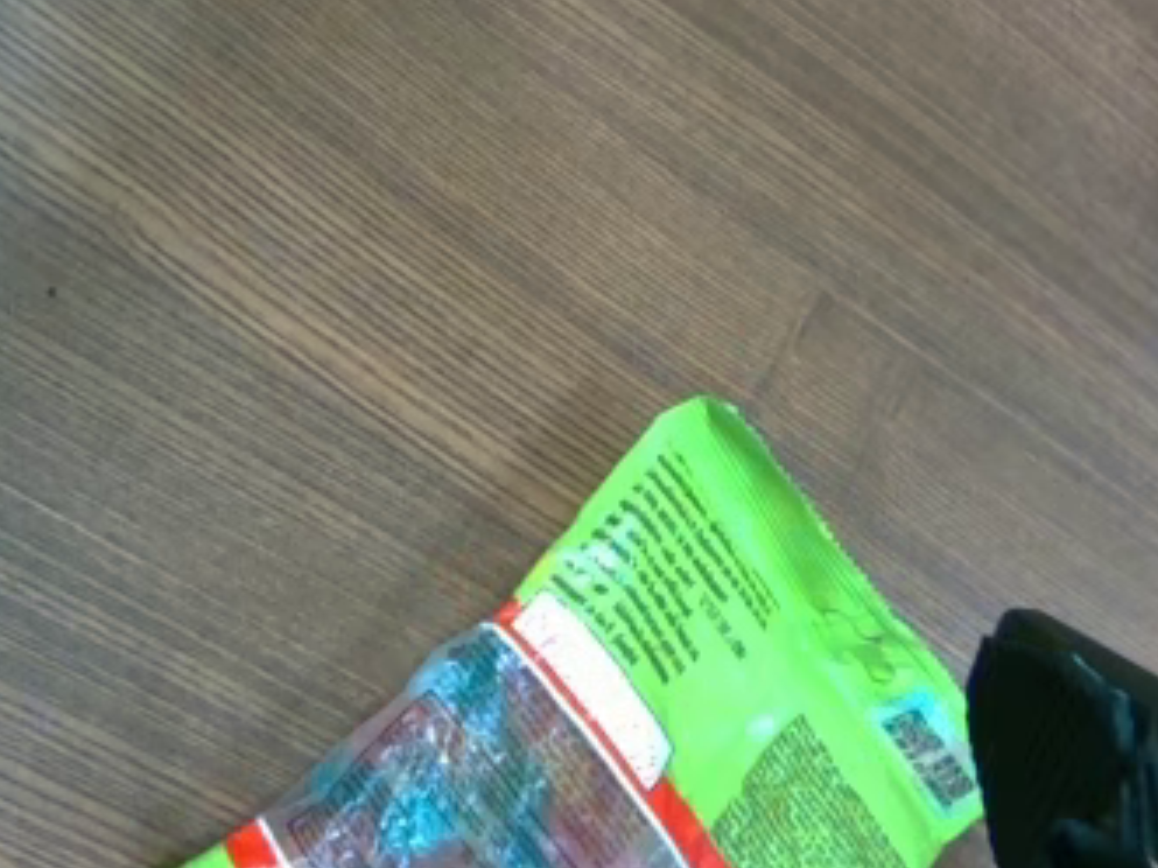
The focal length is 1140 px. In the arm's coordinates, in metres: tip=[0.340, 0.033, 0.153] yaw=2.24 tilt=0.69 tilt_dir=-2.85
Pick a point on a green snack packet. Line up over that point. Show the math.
Green snack packet: at (676, 740)
Spot straight below the gripper: (184, 553)
Error right in the picture ≈ 0.110 m
Error up in the picture ≈ -0.041 m
Picture right, in the arm's axes = (cos(yaw), sin(yaw)) = (cos(2.24), sin(2.24)) = (-0.620, 0.784)
Picture up, in the arm's axes = (-sin(yaw), cos(yaw)) = (-0.784, -0.620)
Move = error right × picture right + error up × picture up = 0.110 × (-0.620, 0.784) + (-0.041) × (-0.784, -0.620) = (-0.036, 0.112) m
Target = tip + move = (0.340, 0.033) + (-0.036, 0.112) = (0.304, 0.145) m
Distance to move = √((-0.036)² + 0.112²) = 0.118 m
Lined up to begin with (within 0.02 m)? 0.118 ≥ 0.02, so no
